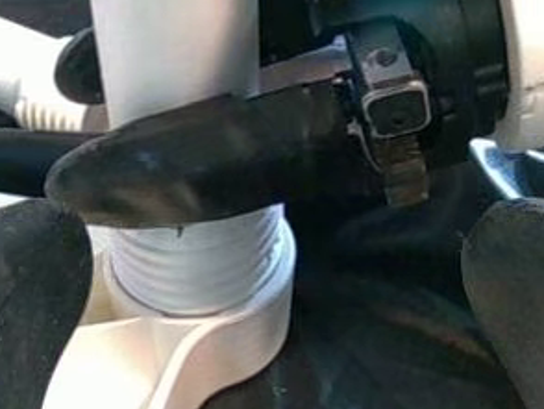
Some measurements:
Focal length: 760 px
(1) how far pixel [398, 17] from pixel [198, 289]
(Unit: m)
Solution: 0.085
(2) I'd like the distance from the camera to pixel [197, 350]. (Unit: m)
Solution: 0.197
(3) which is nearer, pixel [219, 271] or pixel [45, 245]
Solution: pixel [45, 245]
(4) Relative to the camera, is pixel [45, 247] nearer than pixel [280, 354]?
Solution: Yes.
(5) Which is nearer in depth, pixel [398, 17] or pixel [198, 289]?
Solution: pixel [398, 17]
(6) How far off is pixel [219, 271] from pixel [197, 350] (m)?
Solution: 0.023
